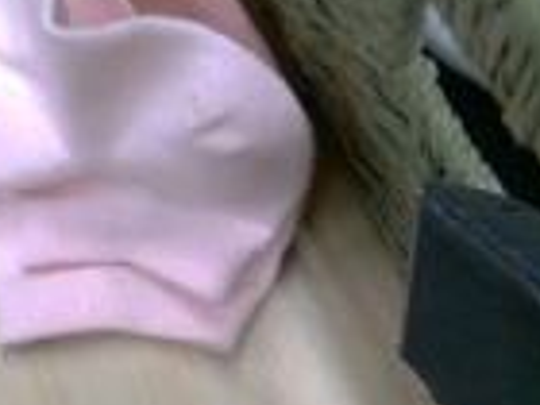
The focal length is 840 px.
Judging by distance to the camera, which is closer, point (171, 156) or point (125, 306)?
point (171, 156)

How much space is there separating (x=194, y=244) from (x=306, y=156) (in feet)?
0.13

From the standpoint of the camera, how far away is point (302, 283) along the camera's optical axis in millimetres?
216

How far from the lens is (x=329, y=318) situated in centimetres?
21.3

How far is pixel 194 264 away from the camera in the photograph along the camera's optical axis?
0.20m

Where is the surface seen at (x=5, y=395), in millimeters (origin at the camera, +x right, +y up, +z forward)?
(-68, -51, 211)

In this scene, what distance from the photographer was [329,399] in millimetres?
207

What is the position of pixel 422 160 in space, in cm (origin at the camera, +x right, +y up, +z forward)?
(2.7, 0.8, 16.3)

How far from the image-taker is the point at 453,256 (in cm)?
9.4

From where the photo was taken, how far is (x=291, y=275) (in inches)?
8.55

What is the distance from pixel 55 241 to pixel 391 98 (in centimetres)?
9.6

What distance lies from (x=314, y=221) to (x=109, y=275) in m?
0.05

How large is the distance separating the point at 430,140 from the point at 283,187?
1.55 inches

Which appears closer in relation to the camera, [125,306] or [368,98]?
[368,98]

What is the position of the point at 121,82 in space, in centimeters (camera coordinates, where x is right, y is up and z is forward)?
(-3.1, 2.5, 17.0)

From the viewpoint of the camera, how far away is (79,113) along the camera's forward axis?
0.589 ft

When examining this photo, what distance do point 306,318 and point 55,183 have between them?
70mm

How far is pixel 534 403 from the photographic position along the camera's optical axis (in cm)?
8.3

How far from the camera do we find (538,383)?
0.271ft

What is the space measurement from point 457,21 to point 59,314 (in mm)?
132
